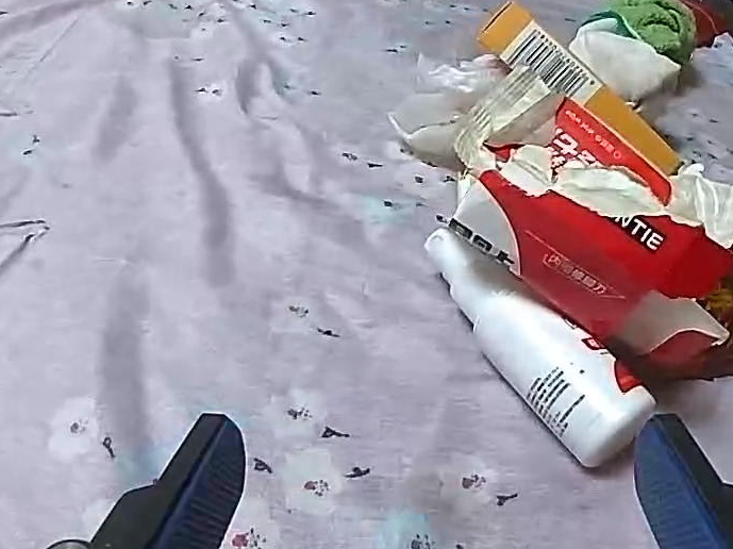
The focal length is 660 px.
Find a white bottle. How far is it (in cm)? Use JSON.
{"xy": [553, 364], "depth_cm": 19.5}
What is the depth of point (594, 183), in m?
0.204
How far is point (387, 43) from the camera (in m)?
0.394
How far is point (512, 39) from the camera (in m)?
0.278
